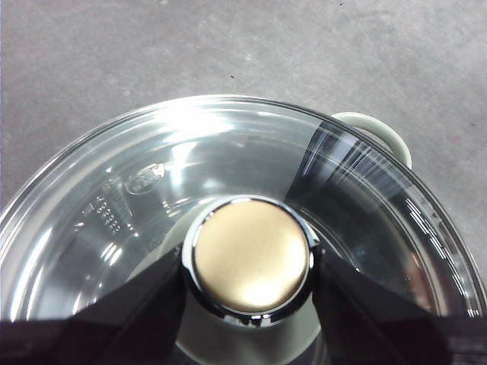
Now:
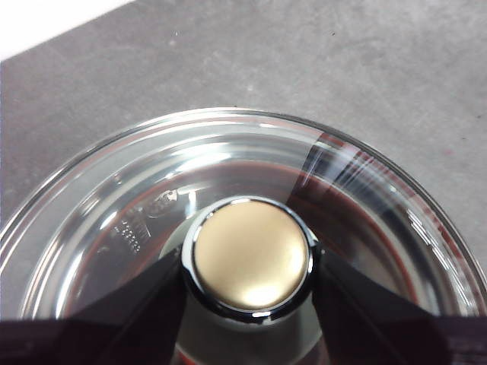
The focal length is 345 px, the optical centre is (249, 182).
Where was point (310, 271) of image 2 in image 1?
moved
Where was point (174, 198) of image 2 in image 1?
[160, 173]
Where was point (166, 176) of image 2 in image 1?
[151, 149]
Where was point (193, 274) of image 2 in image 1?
moved
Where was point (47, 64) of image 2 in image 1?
[24, 18]
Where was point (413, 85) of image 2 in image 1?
[423, 65]
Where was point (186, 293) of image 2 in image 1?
on the gripper
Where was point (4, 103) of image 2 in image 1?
out of view
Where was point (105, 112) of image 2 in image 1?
[86, 75]
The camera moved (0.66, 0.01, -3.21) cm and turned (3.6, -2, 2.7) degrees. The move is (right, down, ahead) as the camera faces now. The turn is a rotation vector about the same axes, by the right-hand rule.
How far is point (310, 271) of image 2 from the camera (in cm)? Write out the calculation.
Match in image 1: it moved, so can't triangulate
Depth ~ 10.9 cm
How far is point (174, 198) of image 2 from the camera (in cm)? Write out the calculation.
Match in image 1: (160, 173)
Lens distortion: small
Corrected for the turn = (160, 173) rotated by (-3.6, 2, -2.7) degrees = (173, 199)
Shift in x = 173 - 174 = -1 px, too small to triangulate
Depth ~ 19.6 cm
